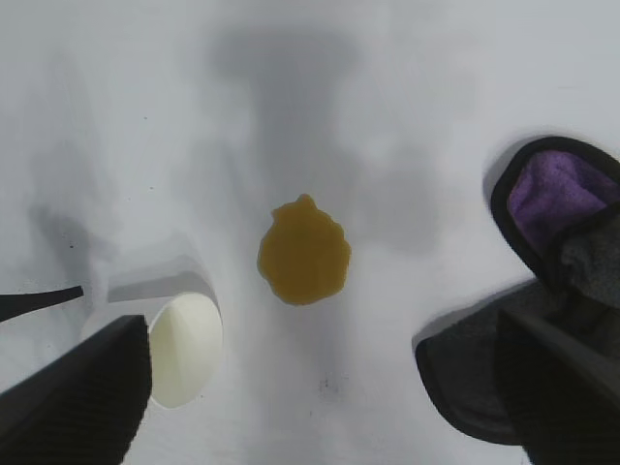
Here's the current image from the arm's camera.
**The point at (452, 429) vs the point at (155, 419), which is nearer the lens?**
the point at (452, 429)

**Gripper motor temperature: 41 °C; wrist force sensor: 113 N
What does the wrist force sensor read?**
113 N

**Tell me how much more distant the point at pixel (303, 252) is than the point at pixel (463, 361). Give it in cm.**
5.4 cm

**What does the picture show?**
A flat brown shape with a small pointed tip lies on a pale surface, with a white cylindrical object at the left, dark fabric with a purple patch at the right, and blurry dark gripper fingers at the lower corners.

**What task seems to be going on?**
The gripper may be approaching an item on the pale surface, but the exact task isn't clear.

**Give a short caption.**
Brown shape on a pale surface, seen from above

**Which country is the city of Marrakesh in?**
Morocco

